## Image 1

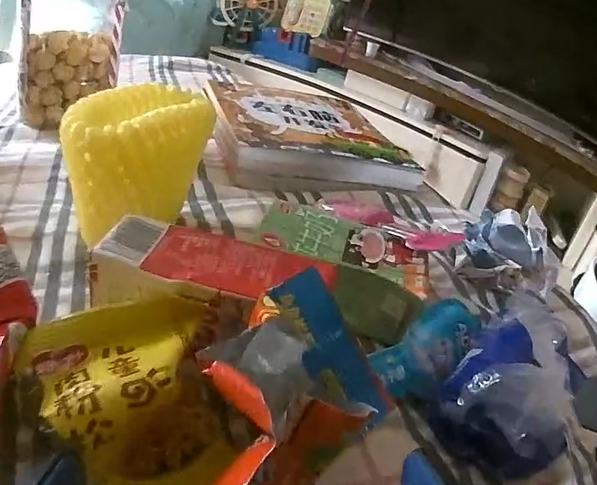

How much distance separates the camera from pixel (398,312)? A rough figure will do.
21cm
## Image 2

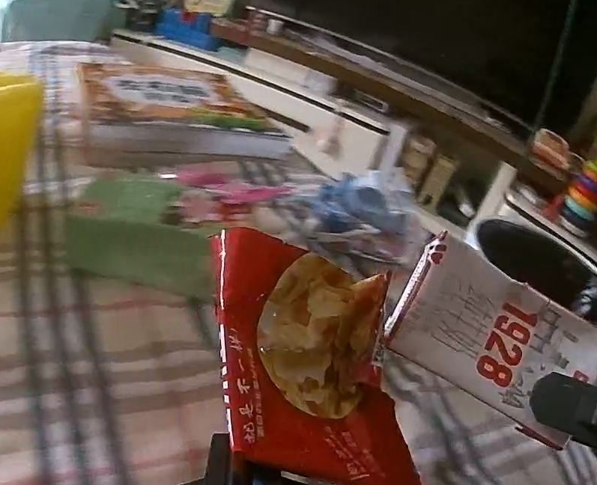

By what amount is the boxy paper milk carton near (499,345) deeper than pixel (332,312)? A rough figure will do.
4cm
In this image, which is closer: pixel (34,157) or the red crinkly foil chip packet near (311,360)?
the red crinkly foil chip packet near (311,360)
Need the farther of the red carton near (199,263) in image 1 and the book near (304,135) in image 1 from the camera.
the book
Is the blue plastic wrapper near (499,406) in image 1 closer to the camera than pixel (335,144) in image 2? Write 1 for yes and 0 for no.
1
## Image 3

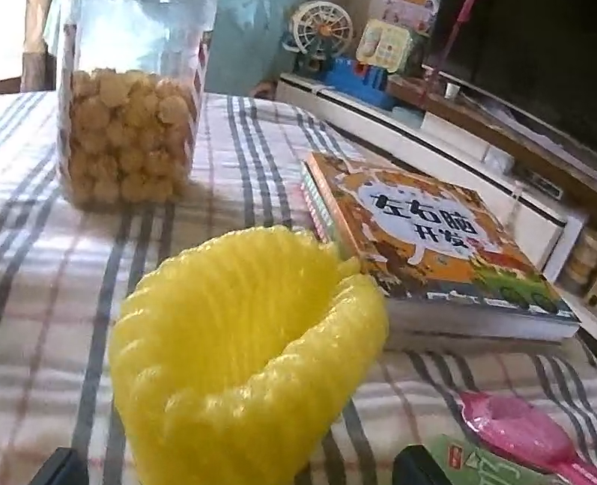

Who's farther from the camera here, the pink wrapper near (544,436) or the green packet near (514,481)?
the pink wrapper
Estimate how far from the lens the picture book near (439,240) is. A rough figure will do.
29cm
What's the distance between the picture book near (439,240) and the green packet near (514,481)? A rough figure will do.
18cm
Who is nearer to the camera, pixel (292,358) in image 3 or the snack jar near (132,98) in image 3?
pixel (292,358) in image 3
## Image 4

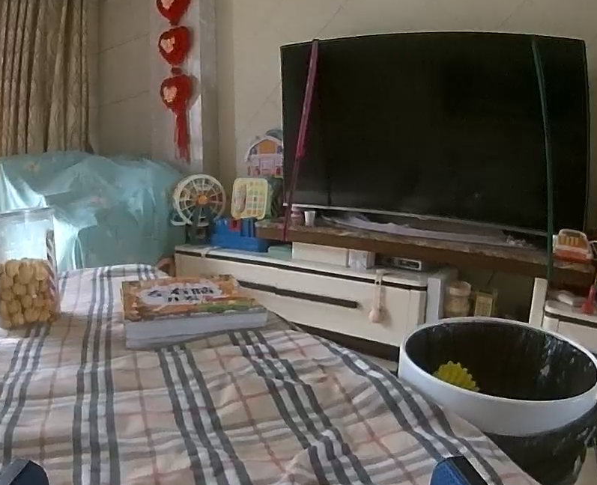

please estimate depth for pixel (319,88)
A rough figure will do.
181cm
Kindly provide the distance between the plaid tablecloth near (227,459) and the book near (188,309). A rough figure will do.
26cm
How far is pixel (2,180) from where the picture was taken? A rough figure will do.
203cm
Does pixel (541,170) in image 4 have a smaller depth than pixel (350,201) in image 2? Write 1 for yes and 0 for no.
0
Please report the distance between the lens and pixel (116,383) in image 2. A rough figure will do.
16cm
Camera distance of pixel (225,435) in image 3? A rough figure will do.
8cm
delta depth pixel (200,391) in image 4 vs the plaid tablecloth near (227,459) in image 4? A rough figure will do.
9cm
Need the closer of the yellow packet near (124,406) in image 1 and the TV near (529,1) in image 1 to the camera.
the yellow packet
